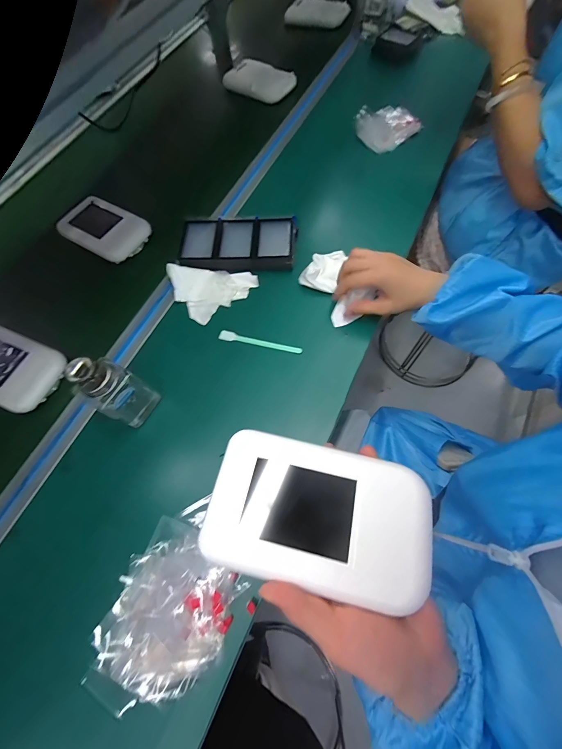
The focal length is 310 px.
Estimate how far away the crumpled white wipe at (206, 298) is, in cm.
47.4
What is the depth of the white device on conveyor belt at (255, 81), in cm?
67.3
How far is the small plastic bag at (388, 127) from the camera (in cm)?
58.9
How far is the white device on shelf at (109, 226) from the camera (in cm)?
53.1
